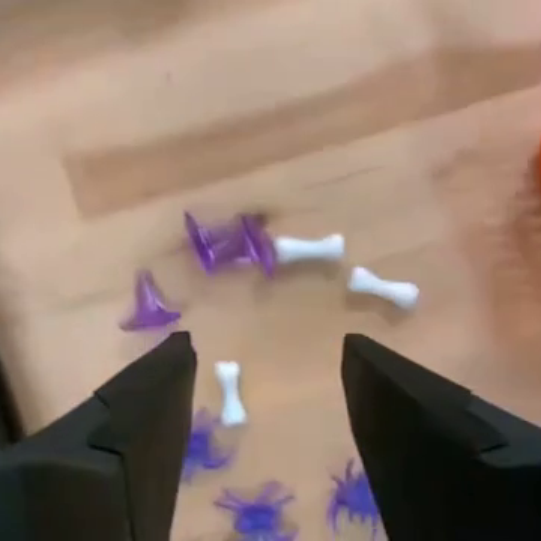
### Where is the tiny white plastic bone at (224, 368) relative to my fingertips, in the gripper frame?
Left by 1.2 cm, down by 4.2 cm, forward by 6.6 cm

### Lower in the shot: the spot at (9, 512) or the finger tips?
The spot at (9, 512)

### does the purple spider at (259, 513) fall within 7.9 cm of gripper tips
No

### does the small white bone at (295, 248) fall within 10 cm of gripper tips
Yes

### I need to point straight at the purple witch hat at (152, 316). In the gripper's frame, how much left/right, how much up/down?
Left by 4.0 cm, down by 2.3 cm

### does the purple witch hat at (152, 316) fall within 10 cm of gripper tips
Yes

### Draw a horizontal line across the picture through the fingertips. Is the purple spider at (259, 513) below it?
Yes

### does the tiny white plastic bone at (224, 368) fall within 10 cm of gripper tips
Yes

